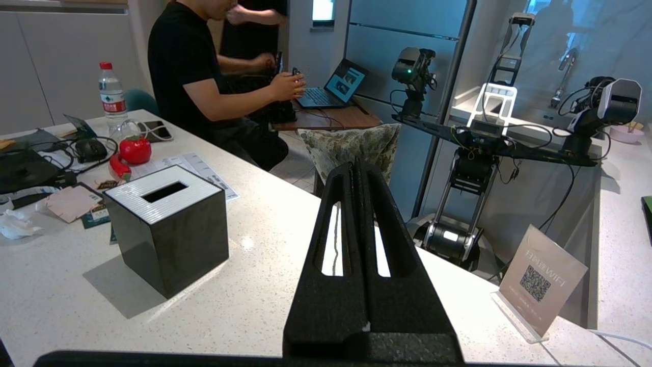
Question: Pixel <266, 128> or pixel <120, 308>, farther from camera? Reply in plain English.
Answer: When pixel <266, 128> and pixel <120, 308> are compared by camera distance, the farther is pixel <266, 128>.

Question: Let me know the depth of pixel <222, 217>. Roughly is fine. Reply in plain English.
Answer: The depth of pixel <222, 217> is 57 cm.

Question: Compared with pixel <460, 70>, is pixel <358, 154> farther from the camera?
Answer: No.

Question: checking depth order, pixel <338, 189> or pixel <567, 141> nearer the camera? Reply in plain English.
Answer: Measured from the camera, the closer of pixel <338, 189> and pixel <567, 141> is pixel <338, 189>.

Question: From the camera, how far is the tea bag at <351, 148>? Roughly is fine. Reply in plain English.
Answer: Looking through the camera, the tea bag at <351, 148> is about 13 cm away.

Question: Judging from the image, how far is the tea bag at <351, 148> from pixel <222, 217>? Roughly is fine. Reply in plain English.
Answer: The actual distance between the tea bag at <351, 148> and pixel <222, 217> is close to 48 cm.

